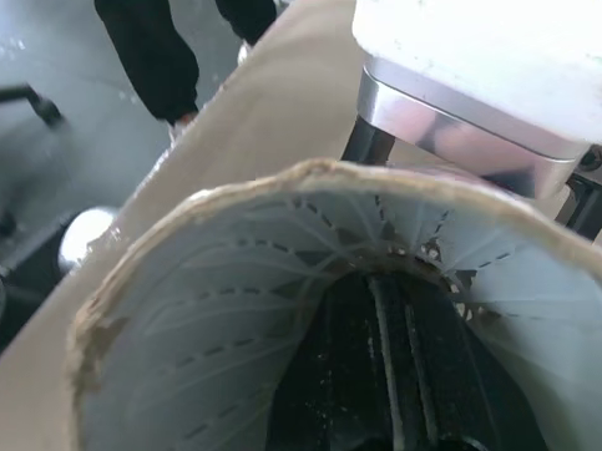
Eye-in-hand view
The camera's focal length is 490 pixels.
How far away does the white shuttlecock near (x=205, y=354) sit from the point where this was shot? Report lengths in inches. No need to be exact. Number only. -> 3
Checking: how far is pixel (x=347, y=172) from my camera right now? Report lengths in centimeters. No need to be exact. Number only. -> 6
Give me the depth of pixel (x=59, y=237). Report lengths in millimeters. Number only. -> 393
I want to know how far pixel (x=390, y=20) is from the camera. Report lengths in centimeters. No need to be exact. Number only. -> 7
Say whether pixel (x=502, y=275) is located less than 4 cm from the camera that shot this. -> No
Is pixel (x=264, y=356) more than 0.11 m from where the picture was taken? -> No
